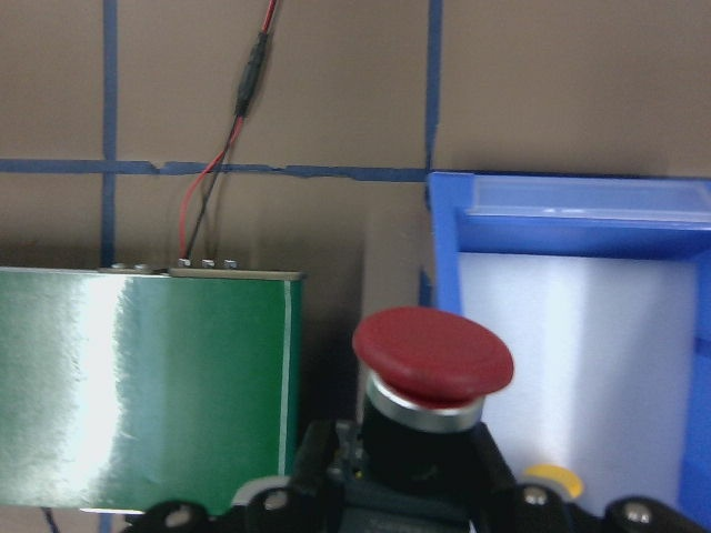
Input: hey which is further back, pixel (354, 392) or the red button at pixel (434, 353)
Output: Pixel (354, 392).
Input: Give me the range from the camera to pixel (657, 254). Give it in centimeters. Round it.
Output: Roughly 34 centimeters.
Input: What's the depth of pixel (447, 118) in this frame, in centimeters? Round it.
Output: Roughly 37 centimeters.
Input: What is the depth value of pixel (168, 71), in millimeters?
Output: Roughly 377 millimeters.
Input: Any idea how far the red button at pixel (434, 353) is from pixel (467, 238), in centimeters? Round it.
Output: Roughly 21 centimeters.
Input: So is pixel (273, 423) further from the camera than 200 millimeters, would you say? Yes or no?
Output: Yes.
